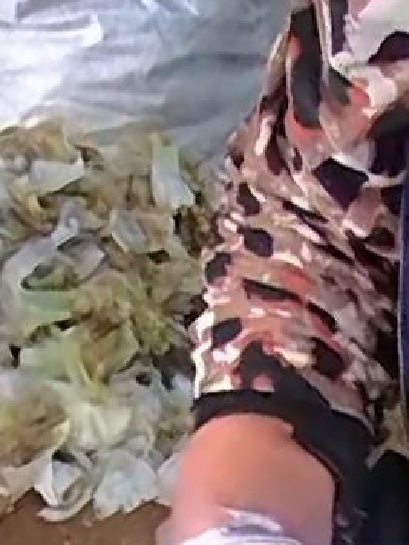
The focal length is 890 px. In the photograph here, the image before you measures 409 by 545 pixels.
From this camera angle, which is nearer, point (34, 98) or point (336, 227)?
point (336, 227)

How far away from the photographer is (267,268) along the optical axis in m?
0.368

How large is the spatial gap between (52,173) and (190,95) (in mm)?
190

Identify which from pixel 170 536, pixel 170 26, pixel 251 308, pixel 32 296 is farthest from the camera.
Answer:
pixel 170 26

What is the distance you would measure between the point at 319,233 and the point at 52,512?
376 millimetres

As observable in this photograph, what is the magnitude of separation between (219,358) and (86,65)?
2.144ft

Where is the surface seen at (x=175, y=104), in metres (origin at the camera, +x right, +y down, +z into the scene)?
(-0.031, -0.181, 0.954)

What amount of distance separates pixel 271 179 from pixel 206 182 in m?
0.517

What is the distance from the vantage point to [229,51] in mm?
952

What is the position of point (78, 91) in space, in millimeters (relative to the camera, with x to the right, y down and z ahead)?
(-132, -192, 937)

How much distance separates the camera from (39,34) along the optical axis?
945 mm

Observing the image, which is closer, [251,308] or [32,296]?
[251,308]

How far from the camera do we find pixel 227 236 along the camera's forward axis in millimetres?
390

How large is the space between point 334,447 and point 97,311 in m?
0.431

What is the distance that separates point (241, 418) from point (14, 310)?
0.456 meters

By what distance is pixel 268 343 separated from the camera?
343 mm

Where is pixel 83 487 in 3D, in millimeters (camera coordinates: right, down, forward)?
(-90, 160, 668)

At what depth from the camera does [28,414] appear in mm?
700

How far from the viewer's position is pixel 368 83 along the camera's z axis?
0.277 meters

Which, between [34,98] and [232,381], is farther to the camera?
[34,98]

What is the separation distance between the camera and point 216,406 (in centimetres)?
33.8

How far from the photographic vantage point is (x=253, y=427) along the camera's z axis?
32.3 cm

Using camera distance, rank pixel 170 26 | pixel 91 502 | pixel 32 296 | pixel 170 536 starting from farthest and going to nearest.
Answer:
pixel 170 26, pixel 32 296, pixel 91 502, pixel 170 536
